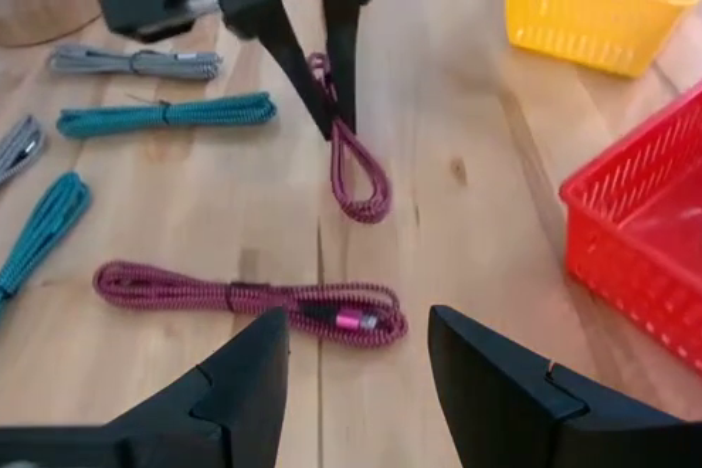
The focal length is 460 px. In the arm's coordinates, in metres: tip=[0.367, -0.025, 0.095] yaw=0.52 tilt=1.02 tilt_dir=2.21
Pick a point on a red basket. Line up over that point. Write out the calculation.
Red basket: pixel (672, 200)
Going straight down, the gripper lands at: (395, 445)
Error right in the image ≈ 0.151 m
Error up in the image ≈ 0.112 m
Image right, in the arm's axes = (cos(yaw), sin(yaw)) = (cos(0.52), sin(0.52)) = (0.868, 0.497)
Image up, in the arm's axes = (-sin(yaw), cos(yaw)) = (-0.497, 0.868)
Move = error right · image right + error up · image up = 0.151 · (0.868, 0.497) + 0.112 · (-0.497, 0.868) = (0.075, 0.172) m
New position = tip + move = (0.367, -0.025) + (0.075, 0.172) = (0.442, 0.147) m
Length of the move = √(0.075² + 0.172²) = 0.188 m
Lined up to begin with (within 0.02 m)? 0.188 ≥ 0.02, so no
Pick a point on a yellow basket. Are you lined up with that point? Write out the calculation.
Yellow basket: pixel (606, 34)
Going straight down, the gripper lands at: (395, 445)
Error right in the image ≈ 0.152 m
Error up in the image ≈ 0.229 m
Image right, in the arm's axes = (cos(yaw), sin(yaw)) = (cos(0.52), sin(0.52)) = (0.868, 0.497)
Image up, in the arm's axes = (-sin(yaw), cos(yaw)) = (-0.497, 0.868)
Move = error right · image right + error up · image up = 0.152 · (0.868, 0.497) + 0.229 · (-0.497, 0.868) = (0.018, 0.274) m
New position = tip + move = (0.367, -0.025) + (0.018, 0.274) = (0.385, 0.249) m
Length of the move = √(0.018² + 0.274²) = 0.275 m
Lined up (within 0.02 m)? 0.275 ≥ 0.02, so no
